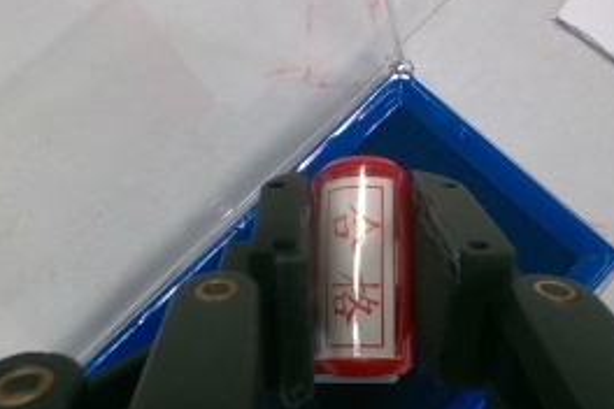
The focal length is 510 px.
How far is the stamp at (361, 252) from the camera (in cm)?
10.7
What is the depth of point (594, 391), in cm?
6.0
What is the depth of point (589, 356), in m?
0.065
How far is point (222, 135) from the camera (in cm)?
16.2
